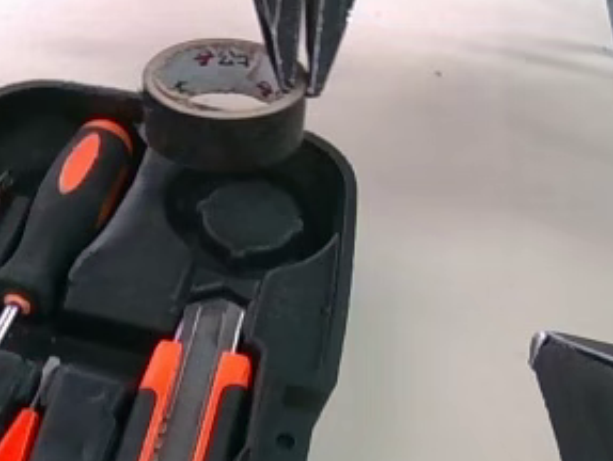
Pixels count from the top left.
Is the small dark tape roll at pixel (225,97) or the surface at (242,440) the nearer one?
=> The surface at (242,440) is the nearer one.
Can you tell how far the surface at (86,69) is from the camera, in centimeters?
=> About 35.2 cm.
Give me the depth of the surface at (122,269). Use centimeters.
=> 24.9 cm.
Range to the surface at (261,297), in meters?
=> About 0.252 m from the camera.
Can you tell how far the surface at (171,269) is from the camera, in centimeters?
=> Looks like 25.3 cm.
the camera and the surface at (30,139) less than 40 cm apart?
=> Yep
